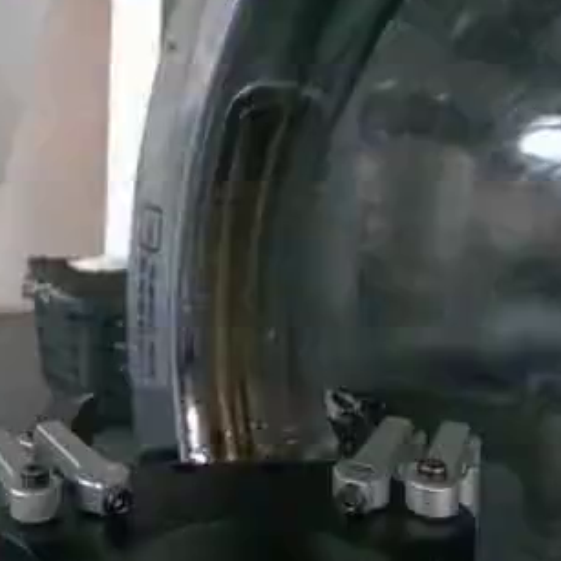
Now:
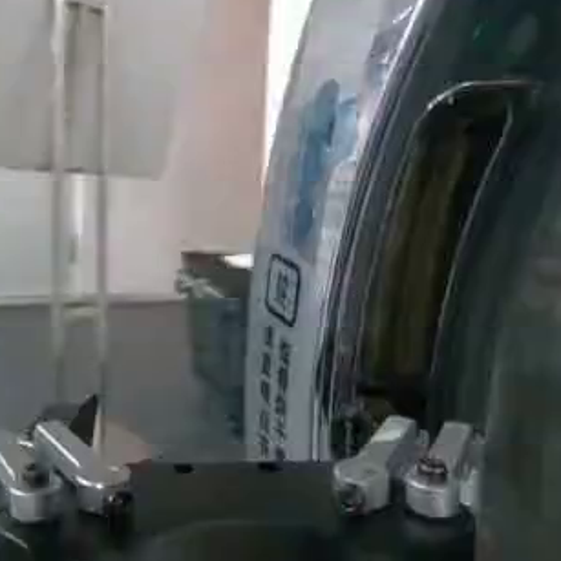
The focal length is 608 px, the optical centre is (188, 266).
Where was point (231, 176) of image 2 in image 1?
[76, 185]
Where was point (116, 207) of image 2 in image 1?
out of view
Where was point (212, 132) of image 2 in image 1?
[56, 142]
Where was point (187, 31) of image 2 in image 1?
[26, 40]
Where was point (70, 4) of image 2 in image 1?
out of view
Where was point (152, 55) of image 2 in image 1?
out of view
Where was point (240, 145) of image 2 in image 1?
[84, 155]
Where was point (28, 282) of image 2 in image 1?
out of view
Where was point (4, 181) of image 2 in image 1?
out of view
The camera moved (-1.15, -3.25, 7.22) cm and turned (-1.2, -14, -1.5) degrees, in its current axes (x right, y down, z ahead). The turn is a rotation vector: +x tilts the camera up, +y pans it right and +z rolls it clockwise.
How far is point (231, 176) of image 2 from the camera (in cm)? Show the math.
In image 1: (76, 185)
Lens distortion: small
Corrected for the turn = (76, 185) rotated by (1.2, 14, 1.5) degrees = (228, 172)
Shift in y = 172 - 176 = -4 px, too small to triangulate
Depth ~ 335.5 cm
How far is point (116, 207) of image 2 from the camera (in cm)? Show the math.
In image 1: out of view, so can't triangulate
Depth ~ 320.5 cm
